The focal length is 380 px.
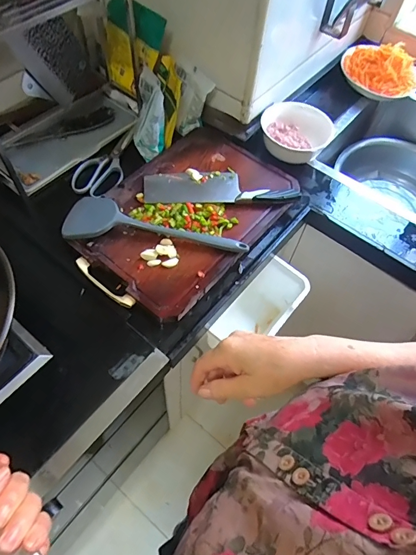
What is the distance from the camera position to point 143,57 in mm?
766

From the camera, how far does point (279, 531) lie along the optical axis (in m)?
0.247

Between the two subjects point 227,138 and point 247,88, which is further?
point 227,138

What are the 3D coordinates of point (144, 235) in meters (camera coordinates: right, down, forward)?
(-0.110, -0.073, 0.671)

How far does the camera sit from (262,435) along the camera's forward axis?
1.097 ft

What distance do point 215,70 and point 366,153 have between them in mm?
527

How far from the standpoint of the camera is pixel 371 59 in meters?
0.957

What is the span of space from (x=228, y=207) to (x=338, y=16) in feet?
1.743

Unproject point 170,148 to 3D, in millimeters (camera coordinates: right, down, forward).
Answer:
(-78, -264, 790)

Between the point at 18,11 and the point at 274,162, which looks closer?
the point at 18,11

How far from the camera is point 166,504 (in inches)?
45.17

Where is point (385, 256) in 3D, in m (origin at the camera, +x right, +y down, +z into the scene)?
(0.334, -0.040, 0.722)

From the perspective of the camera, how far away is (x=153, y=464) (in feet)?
3.855

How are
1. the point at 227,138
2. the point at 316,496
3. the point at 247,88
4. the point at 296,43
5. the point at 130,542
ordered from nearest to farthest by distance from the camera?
1. the point at 316,496
2. the point at 247,88
3. the point at 227,138
4. the point at 296,43
5. the point at 130,542

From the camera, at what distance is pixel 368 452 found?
0.262m

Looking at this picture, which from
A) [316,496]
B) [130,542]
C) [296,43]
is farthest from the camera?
[130,542]

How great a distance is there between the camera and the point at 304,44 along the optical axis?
0.882 metres

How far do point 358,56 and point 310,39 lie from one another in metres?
0.197

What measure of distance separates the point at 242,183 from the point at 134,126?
10.44 inches

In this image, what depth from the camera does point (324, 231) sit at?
0.766 metres

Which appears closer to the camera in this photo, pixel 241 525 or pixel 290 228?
pixel 241 525

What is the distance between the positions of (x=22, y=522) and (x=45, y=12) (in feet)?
2.242

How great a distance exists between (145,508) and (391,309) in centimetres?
91.2
